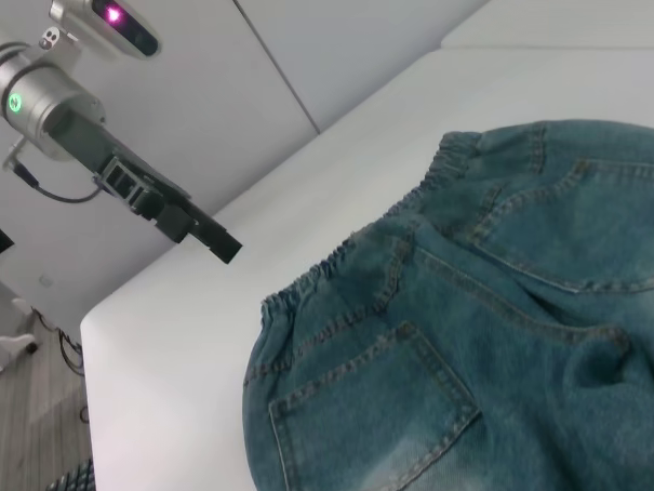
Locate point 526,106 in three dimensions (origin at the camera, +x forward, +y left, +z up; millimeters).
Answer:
(620, -188, 131)

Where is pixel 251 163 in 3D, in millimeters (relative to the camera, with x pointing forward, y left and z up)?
(893, 103, 112)

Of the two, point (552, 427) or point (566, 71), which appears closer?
point (552, 427)

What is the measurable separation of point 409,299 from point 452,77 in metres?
0.427

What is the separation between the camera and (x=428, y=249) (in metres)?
0.464

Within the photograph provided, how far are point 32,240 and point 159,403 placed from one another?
0.367 m

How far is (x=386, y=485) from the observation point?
345 millimetres

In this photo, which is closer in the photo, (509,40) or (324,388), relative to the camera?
(324,388)

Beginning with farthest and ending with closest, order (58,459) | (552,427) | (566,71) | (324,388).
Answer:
(58,459), (566,71), (324,388), (552,427)

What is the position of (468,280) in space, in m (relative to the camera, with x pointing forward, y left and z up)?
(0.423, -0.091, -0.023)

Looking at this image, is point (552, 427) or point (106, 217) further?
point (106, 217)

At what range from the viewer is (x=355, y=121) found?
2.840 ft

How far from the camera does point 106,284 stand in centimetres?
87.1

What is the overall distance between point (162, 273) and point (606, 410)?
619mm

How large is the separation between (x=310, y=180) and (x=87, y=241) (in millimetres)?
302

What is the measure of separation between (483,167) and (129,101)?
46.7 centimetres

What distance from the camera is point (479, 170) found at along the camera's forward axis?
545 mm

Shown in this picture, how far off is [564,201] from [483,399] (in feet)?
0.555

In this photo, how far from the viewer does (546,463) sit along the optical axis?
0.968 feet

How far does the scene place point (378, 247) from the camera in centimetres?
50.7

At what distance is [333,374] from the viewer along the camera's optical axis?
44.3cm

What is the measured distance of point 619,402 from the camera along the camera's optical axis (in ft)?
0.939

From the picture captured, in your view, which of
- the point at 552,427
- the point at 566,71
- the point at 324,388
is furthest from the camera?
the point at 566,71
